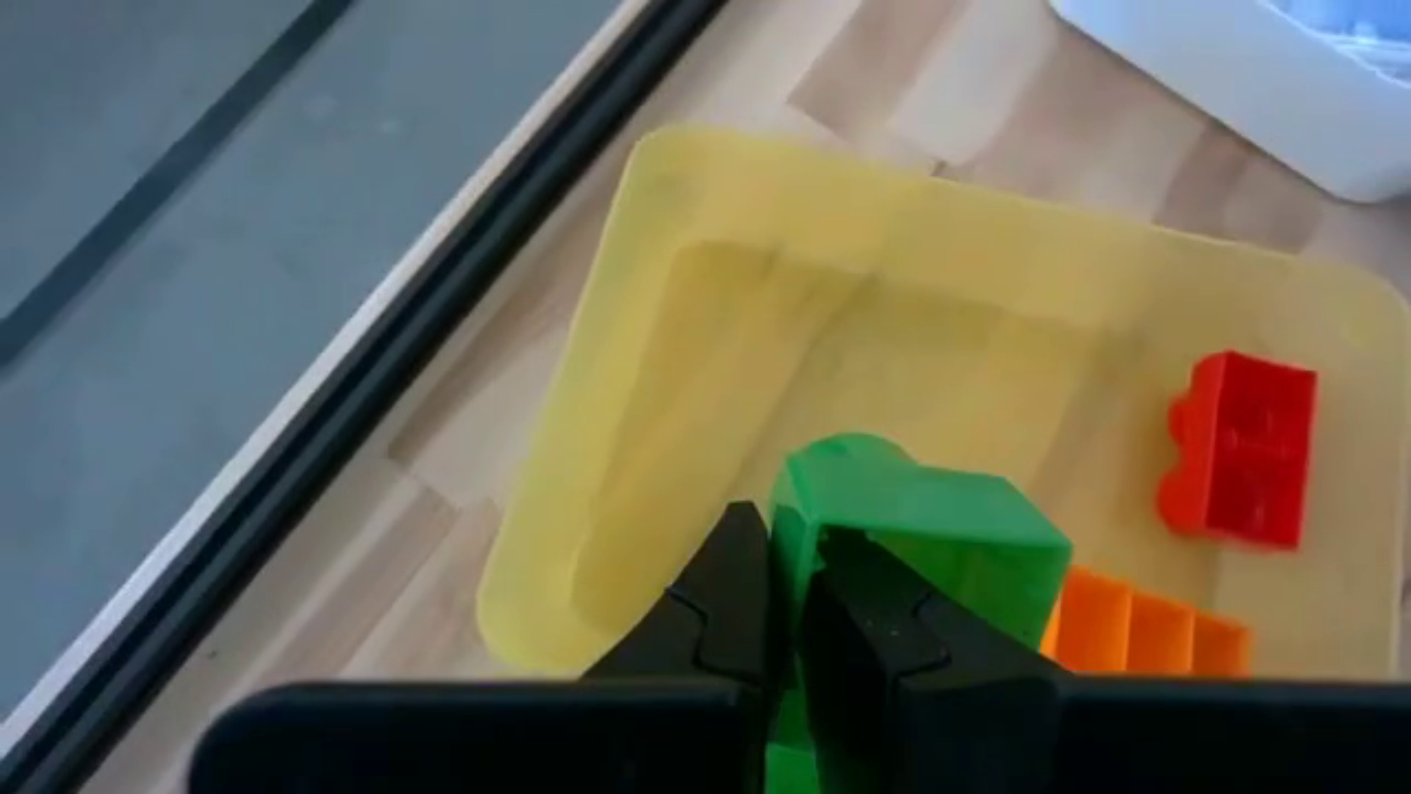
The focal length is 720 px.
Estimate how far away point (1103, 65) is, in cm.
32.1
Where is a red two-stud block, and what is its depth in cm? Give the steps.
Pixel: (1242, 417)
Opposite edges: (1226, 536), (1250, 359)
Span in pixels = √((1250 − 1226)² + (536 − 359)²) = 179 px
Actual span ≈ 6.2 cm
Depth = focal length × actual span ÷ span in pixels = 720 × 6.2 ÷ 179 = 24.9 cm
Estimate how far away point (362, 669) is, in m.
0.27
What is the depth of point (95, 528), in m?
0.30
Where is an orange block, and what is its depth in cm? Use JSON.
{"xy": [1118, 629], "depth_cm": 22.0}
